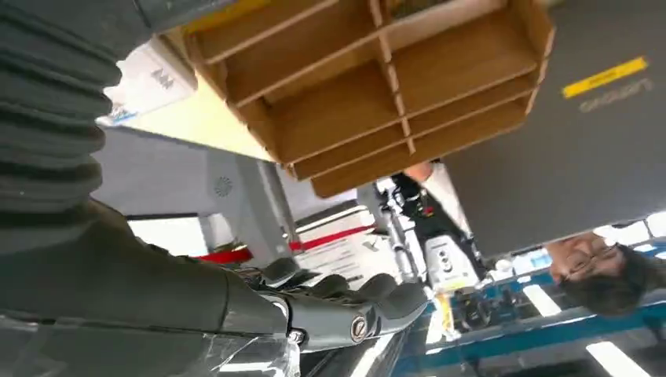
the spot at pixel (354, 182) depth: 0.305 meters.
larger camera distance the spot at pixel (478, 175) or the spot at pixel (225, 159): The spot at pixel (225, 159).
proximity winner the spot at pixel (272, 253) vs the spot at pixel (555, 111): The spot at pixel (555, 111).
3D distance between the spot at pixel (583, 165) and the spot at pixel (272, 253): 1.262 meters.
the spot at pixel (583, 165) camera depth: 0.336 meters.
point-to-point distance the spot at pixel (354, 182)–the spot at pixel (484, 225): 0.158 meters.
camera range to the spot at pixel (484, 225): 0.361 meters.
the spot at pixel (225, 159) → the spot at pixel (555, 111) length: 1.382 meters.
